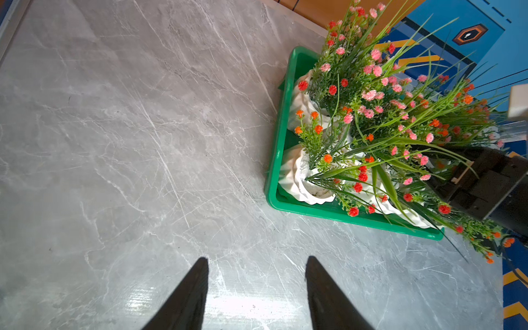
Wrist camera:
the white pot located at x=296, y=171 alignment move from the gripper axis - right: 2.0 inches, down: 1.5 inches
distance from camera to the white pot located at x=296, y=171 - 10.0 inches
